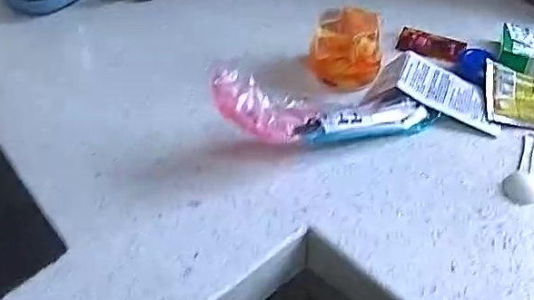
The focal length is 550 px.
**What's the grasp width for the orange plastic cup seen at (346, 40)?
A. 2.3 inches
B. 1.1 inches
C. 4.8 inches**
A

